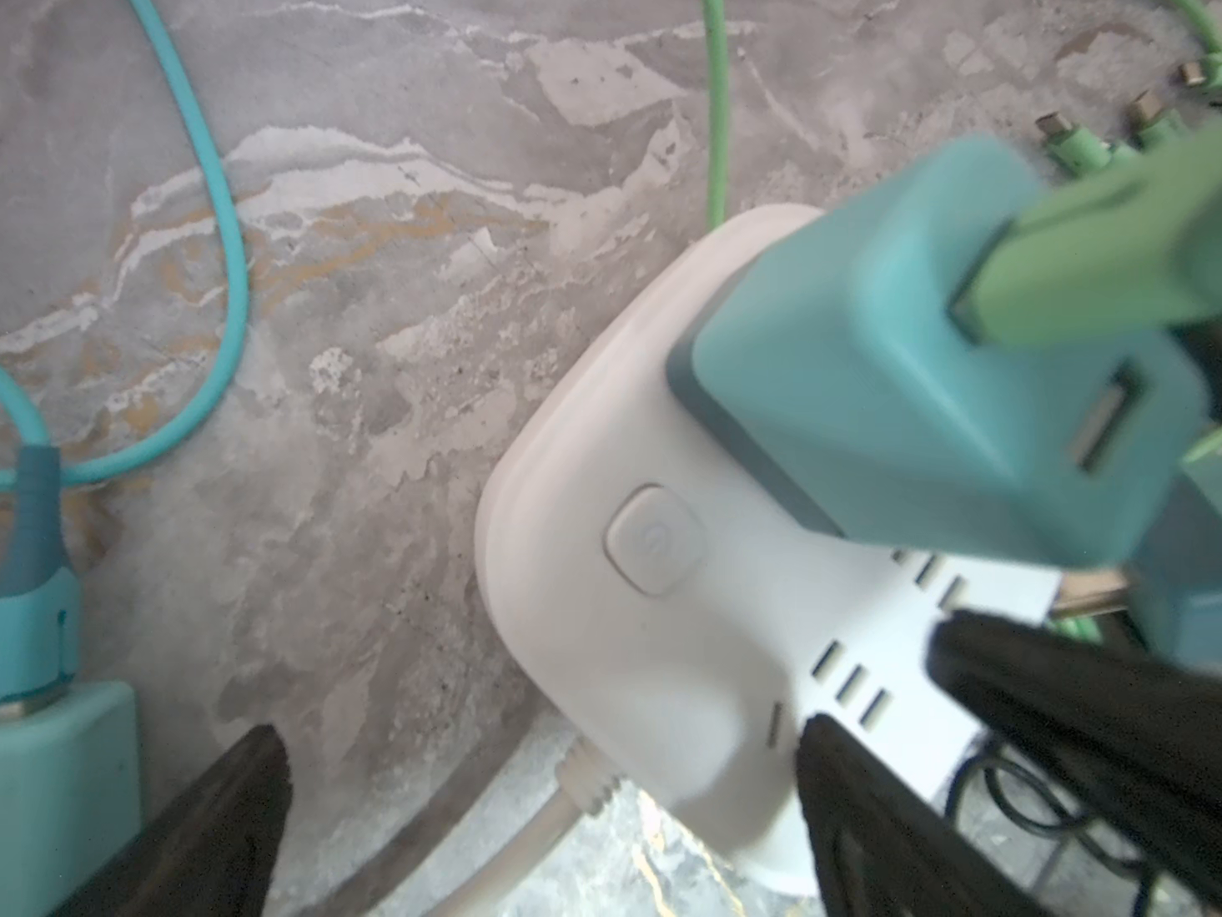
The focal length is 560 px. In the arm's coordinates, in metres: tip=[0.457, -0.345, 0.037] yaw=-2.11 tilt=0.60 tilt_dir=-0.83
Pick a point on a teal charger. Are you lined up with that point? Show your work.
Teal charger: pixel (918, 439)
Going straight down, the gripper lands at: (512, 701)
Error right in the picture ~ 0.030 m
Error up in the picture ~ 0.045 m
Picture right, in the arm's axes = (cos(yaw), sin(yaw)) = (cos(-2.11), sin(-2.11)) = (-0.513, -0.858)
Picture up, in the arm's axes = (-sin(yaw), cos(yaw)) = (0.858, -0.513)
Move = error right * picture right + error up * picture up = 0.030 * (-0.513, -0.858) + 0.045 * (0.858, -0.513) = (0.023, -0.049) m
Goal = tip + move = (0.457, -0.345) + (0.023, -0.049) = (0.480, -0.394) m
Distance to move = sqrt(0.023**2 + (-0.049)**2) = 0.054 m
Lined up (within 0.02 m)? 0.054 >= 0.02, so no
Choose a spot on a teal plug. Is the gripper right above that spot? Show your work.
Teal plug: pixel (34, 595)
Going straight down, the gripper lands at: (512, 701)
Error right in the picture ~ -0.078 m
Error up in the picture ~ 0.025 m
Picture right, in the arm's axes = (cos(yaw), sin(yaw)) = (cos(-2.11), sin(-2.11)) = (-0.513, -0.858)
Picture up, in the arm's axes = (-sin(yaw), cos(yaw)) = (0.858, -0.513)
Move = error right * picture right + error up * picture up = -0.078 * (-0.513, -0.858) + 0.025 * (0.858, -0.513) = (0.061, 0.054) m
Goal = tip + move = (0.457, -0.345) + (0.061, 0.054) = (0.518, -0.291) m
Distance to move = sqrt(0.061**2 + 0.054**2) = 0.081 m
Lined up (within 0.02 m)? 0.081 >= 0.02, so no
